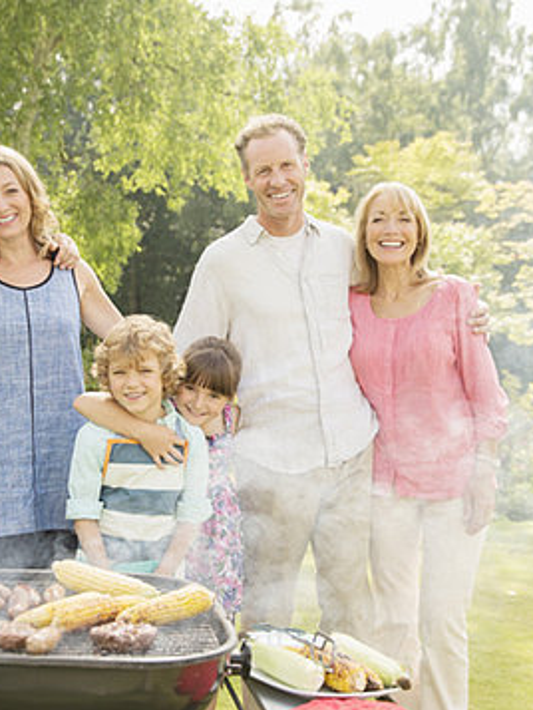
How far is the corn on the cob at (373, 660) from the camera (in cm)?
234.2
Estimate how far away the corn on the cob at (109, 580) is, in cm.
218.0
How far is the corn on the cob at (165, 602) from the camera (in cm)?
203.5
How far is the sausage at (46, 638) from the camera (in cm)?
183.6
